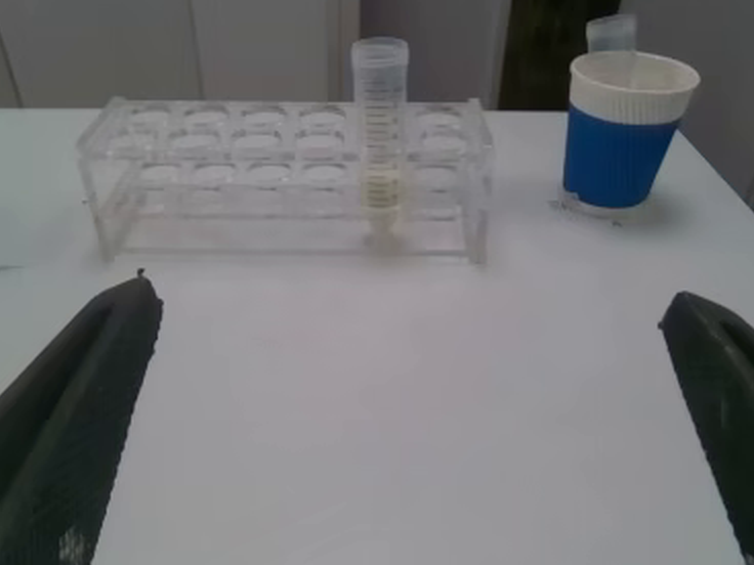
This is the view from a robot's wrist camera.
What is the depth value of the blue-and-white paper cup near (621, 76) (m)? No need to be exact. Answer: Around 0.43 metres
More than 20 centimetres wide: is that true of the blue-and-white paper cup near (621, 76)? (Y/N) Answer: N
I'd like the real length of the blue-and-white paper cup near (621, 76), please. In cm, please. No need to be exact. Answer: Around 10 centimetres
